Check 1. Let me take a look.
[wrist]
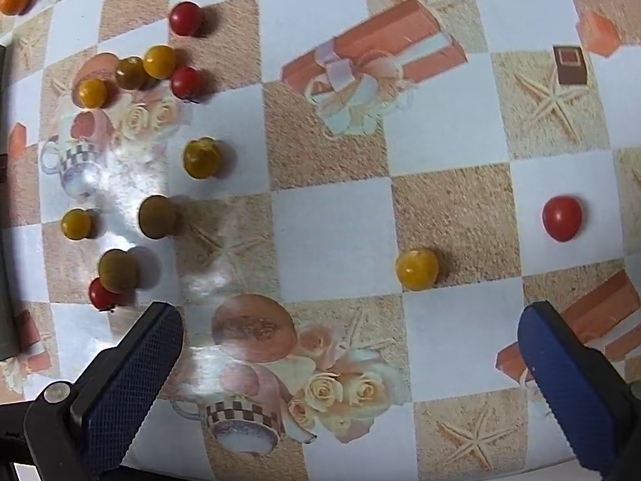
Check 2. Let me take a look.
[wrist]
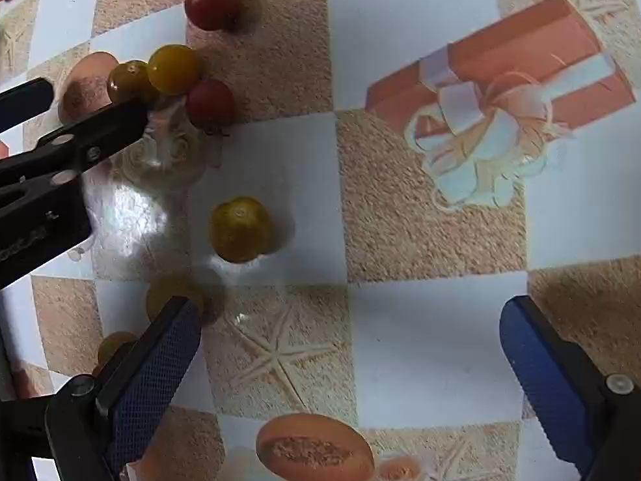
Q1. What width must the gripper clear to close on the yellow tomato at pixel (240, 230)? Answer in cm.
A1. 2.4

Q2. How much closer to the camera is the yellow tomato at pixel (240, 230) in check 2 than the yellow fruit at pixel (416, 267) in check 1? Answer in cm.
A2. 5.8

